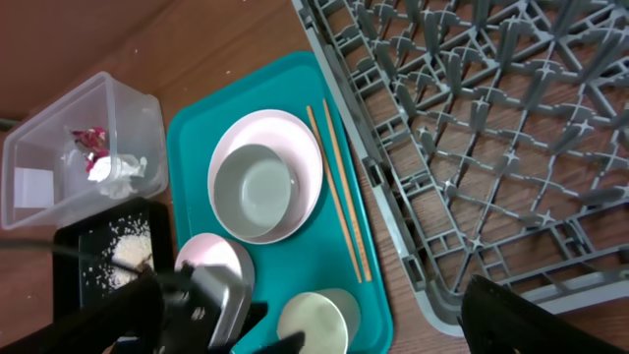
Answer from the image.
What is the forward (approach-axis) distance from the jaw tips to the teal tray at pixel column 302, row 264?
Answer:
Roughly 10.2 inches.
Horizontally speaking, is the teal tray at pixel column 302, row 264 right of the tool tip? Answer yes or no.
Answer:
no
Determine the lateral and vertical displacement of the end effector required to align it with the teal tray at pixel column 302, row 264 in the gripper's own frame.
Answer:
Left by 0.6 inches / down by 8.1 inches.
